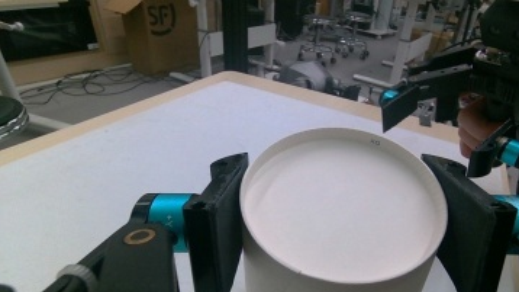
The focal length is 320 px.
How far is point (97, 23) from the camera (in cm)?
234.1
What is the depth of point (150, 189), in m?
0.323
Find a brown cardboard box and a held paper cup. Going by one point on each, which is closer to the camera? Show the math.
Brown cardboard box: at (154, 25), depth ≈ 222.8 cm
Held paper cup: at (339, 240), depth ≈ 8.2 cm
Compare the depths: 8.2 < 222.8
Closer to the camera: held paper cup
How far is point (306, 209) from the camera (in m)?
0.088
